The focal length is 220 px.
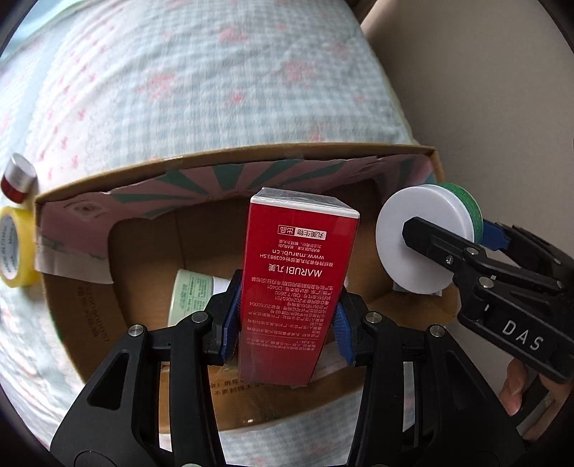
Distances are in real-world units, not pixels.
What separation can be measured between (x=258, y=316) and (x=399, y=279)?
0.364 ft

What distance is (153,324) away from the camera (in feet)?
0.535

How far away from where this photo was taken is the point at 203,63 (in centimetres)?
19.5

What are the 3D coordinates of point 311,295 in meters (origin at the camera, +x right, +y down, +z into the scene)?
(0.011, 0.028, 0.092)

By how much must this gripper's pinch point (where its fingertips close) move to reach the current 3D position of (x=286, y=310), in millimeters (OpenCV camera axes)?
(0, 0, -37)

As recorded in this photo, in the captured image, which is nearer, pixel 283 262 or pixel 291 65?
pixel 283 262

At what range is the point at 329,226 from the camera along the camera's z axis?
8.6 cm

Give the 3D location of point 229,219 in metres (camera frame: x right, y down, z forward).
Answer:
(-0.051, -0.010, 0.191)

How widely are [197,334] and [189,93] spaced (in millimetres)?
232

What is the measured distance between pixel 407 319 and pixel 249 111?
259 millimetres

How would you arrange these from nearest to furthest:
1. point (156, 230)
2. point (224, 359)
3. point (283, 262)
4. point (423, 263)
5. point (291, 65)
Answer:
point (224, 359) → point (283, 262) → point (423, 263) → point (156, 230) → point (291, 65)

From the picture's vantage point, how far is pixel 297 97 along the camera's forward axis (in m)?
0.220

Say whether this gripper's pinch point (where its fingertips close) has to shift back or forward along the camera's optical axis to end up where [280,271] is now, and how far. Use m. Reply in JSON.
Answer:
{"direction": "back", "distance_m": 0.041}

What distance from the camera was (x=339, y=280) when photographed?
0.302 feet

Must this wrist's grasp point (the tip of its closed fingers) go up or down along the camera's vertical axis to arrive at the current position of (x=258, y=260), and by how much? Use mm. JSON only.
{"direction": "up", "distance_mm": 23}

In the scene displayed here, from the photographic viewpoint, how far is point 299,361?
10.1 centimetres

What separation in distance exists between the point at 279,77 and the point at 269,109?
0.177 feet

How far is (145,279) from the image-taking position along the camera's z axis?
167mm

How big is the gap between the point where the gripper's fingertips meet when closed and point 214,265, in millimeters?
82

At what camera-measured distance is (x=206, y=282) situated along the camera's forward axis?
0.156m

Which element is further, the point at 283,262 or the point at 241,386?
the point at 241,386

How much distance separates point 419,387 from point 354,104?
287 millimetres

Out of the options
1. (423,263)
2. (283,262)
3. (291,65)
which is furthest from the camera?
(291,65)

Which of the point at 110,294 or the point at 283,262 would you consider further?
the point at 110,294

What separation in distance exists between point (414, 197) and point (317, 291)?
9.8 cm

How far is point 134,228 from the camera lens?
169mm

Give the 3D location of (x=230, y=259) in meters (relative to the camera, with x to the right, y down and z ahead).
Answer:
(-0.049, 0.025, 0.188)
